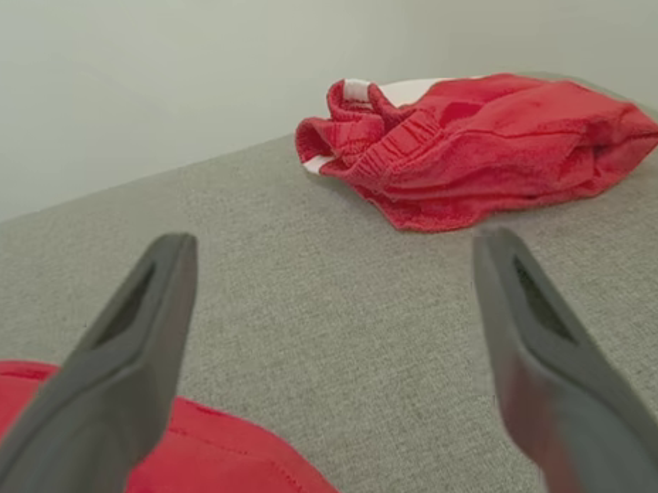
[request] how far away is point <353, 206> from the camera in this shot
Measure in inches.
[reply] 15 inches.
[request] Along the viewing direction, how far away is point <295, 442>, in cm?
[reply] 25 centimeters.
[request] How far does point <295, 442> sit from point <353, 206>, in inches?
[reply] 6 inches.
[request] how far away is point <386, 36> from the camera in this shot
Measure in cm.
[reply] 66 centimeters.
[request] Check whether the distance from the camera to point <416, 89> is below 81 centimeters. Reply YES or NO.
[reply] YES.
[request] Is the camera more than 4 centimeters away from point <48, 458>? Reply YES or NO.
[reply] YES.
